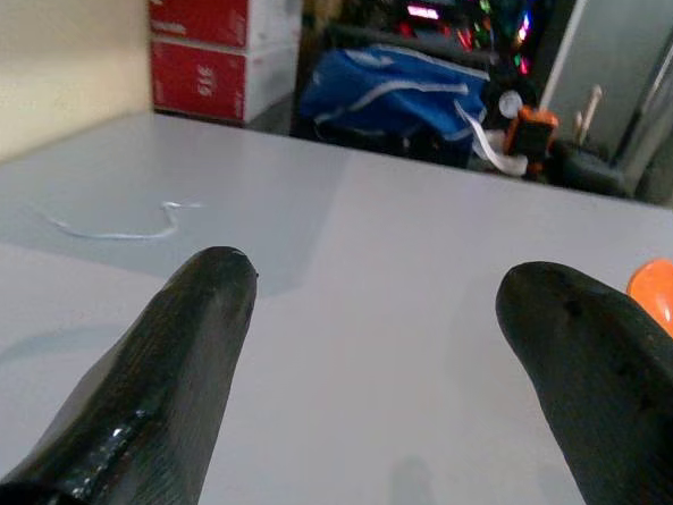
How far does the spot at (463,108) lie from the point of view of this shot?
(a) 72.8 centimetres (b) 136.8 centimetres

(a)

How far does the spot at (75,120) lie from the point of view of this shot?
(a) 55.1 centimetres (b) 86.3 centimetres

(a)

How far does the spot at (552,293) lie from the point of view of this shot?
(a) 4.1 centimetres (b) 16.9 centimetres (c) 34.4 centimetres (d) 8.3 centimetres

(d)

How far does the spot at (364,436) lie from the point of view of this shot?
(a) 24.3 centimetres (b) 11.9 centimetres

(a)

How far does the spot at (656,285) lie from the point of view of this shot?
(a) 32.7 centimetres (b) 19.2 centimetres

(a)

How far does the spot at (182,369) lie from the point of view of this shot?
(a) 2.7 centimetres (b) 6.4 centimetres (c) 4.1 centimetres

(b)

